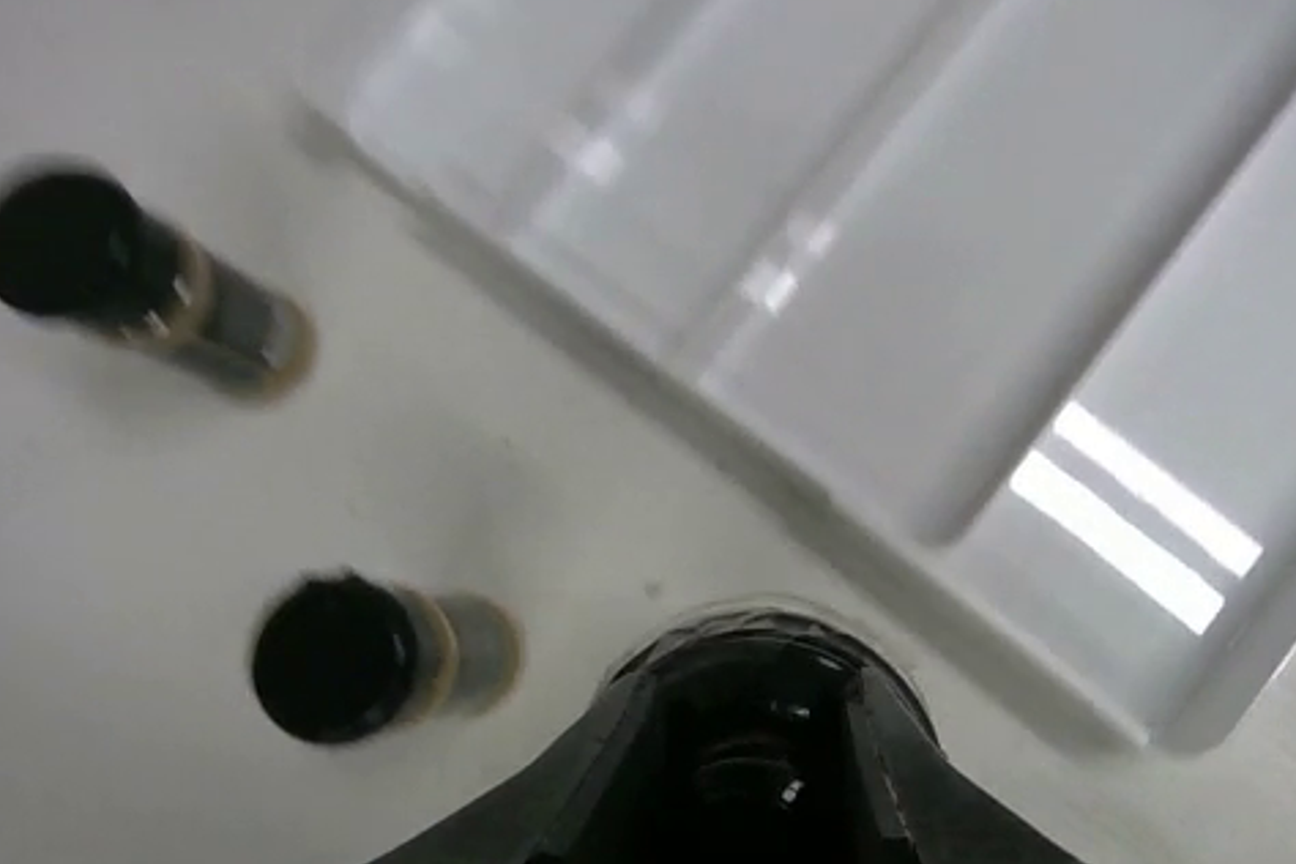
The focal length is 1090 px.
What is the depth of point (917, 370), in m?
0.366
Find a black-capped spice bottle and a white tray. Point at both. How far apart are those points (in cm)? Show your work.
Black-capped spice bottle: pixel (72, 252), depth ≈ 26.4 cm
White tray: pixel (1105, 231), depth ≈ 36.9 cm
Difference in the image plane ≈ 28.8 cm
Depth difference = 36.9 − 26.4 = 10.5 cm
Total distance = √(difference in the image plane² + depth difference²) = √(28.8² + 10.5²) = 30.7 cm
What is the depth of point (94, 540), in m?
0.365
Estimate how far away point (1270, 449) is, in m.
0.363
